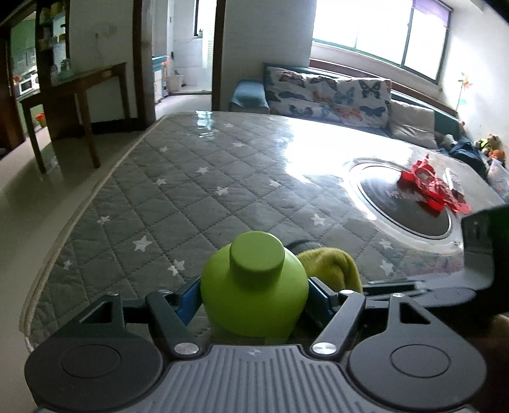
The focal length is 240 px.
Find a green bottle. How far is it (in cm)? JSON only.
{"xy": [254, 286], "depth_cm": 10.9}
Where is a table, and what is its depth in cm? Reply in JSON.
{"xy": [190, 197], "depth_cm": 33.3}
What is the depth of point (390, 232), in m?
0.321
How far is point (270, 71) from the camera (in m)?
1.617
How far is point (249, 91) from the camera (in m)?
1.336
